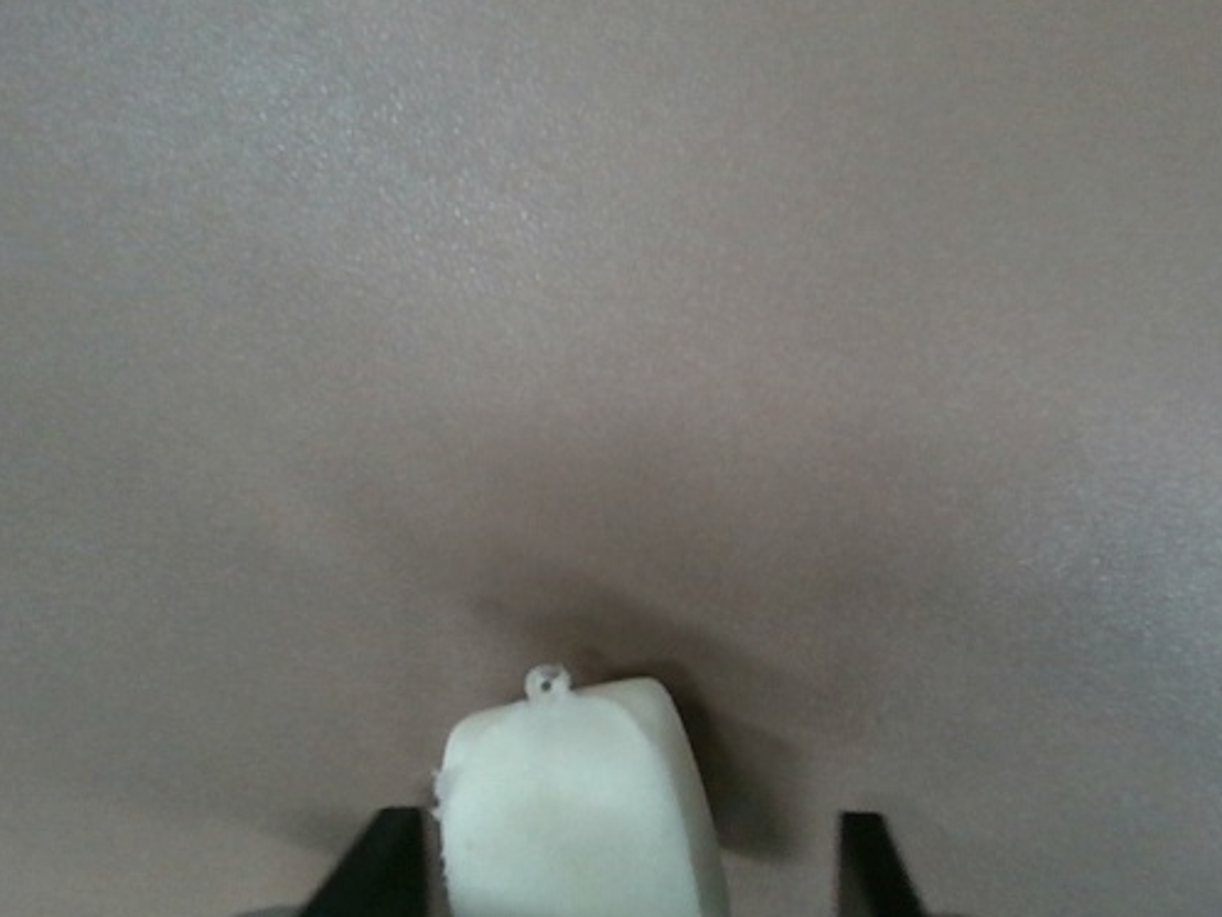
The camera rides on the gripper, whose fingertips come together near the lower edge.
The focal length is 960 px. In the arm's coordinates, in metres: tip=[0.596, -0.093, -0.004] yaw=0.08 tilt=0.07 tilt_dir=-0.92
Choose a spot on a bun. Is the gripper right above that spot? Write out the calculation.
Bun: pixel (588, 913)
Spot straight below the gripper: (629, 887)
Gap right in the image ~ -0.004 m
Gap up in the image ~ 0.014 m, ignoring height (the point only appears below the landing spot because of the viewpoint)
Image right, in the arm's axes = (cos(yaw), sin(yaw)) = (cos(0.08), sin(0.08)) = (0.997, 0.080)
Image up, in the arm's axes = (-sin(yaw), cos(yaw)) = (-0.080, 0.997)
Move = gap right * image right + gap up * image up = -0.004 * (0.997, 0.080) + 0.014 * (-0.080, 0.997) = (-0.005, 0.014) m
New position = tip + move = (0.596, -0.093) + (-0.005, 0.014) = (0.591, -0.079) m
Length of the move = sqrt((-0.005)**2 + 0.014**2) = 0.015 m
Lined up (within 0.02 m)? 0.015 < 0.02, so yes
